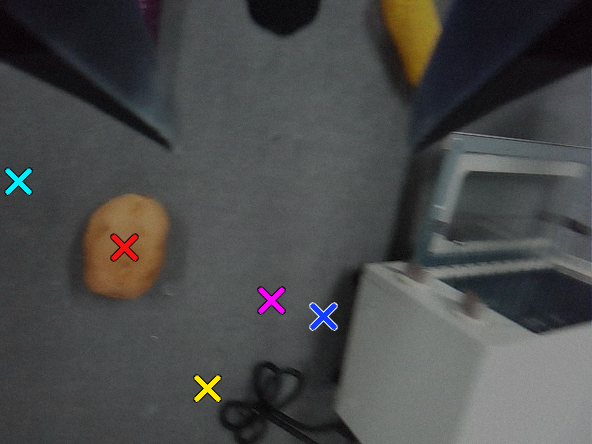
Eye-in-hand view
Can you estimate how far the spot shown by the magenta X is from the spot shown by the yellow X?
The estimated distance from the spot shown by the magenta X to the spot shown by the yellow X is 124 mm.
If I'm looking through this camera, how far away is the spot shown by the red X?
The spot shown by the red X has a depth from the camera of 333 mm.
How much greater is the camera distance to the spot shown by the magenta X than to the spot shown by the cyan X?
Along the optical axis, the spot shown by the magenta X lies beyond the spot shown by the cyan X by 144 mm.
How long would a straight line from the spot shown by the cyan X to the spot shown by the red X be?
A string stretched from the spot shown by the cyan X to the spot shown by the red X would measure 101 mm.
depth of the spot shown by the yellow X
The spot shown by the yellow X lies at roughly 478 mm from the camera.
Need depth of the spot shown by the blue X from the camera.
Measured from the camera, the spot shown by the blue X is 522 mm away.
